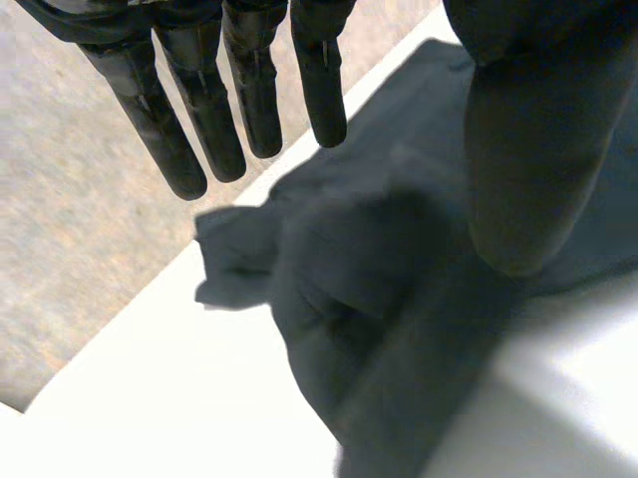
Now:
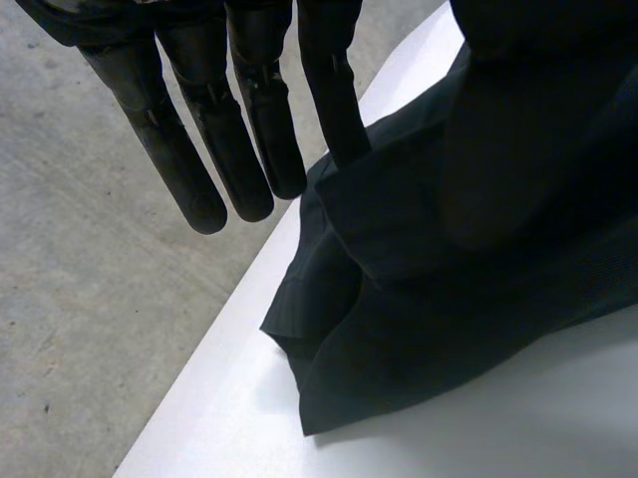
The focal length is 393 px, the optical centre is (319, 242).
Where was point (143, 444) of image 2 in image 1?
[191, 251]
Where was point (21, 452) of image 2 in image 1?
[123, 233]
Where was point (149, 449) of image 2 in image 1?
[195, 254]
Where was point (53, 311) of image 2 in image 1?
[148, 152]
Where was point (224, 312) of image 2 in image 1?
[259, 181]
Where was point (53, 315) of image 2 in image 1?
[147, 154]
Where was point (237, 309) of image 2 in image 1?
[268, 182]
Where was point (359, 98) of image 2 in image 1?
[421, 20]
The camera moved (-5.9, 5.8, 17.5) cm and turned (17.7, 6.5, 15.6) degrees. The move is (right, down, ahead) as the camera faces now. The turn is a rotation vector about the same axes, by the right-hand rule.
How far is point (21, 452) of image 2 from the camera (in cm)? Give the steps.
In image 1: (123, 233)
Lens distortion: small
With the camera's turn undone = (123, 233) rotated by (-17.7, -6.5, -15.6) degrees = (72, 429)
Shift in x = 72 - 21 = 51 px
Pixels from centre = 72 - 319 = -247 px
Depth = (focal length * move right - pixels from centre * move ahead) / shift = (393 * (-5.9) - (-247) * 17.5) / 51 = (-2318.7 - (-4322.5)) / 51 = 2003.8 / 51 = 39.3 cm
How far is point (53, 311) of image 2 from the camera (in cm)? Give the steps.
In image 1: (148, 152)
Lens distortion: small
With the camera's turn undone = (148, 152) rotated by (-17.7, -6.5, -15.6) degrees = (91, 330)
Shift in x = 91 - 53 = 38 px
Pixels from centre = 91 - 319 = -228 px
Depth = (focal length * move right - pixels from centre * move ahead) / shift = (393 * (-5.9) - (-228) * 17.5) / 38 = (-2318.7 - (-3990)) / 38 = 1671.3 / 38 = 44.0 cm
